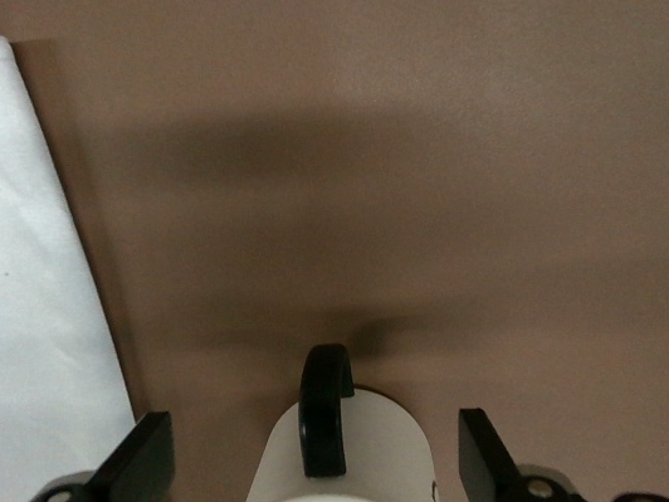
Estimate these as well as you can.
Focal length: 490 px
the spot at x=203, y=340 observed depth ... 26 centimetres
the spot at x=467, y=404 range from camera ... 25 centimetres
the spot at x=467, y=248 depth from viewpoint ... 23 centimetres
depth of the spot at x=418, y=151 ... 22 centimetres
